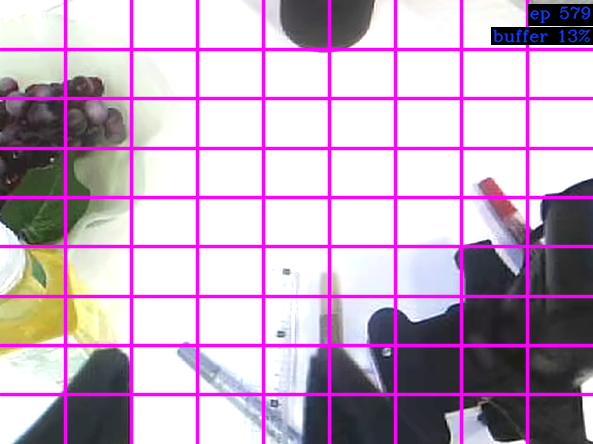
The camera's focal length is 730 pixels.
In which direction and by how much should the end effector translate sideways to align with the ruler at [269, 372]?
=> Right by 1.7 in
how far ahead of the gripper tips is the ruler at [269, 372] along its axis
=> 13.3 in
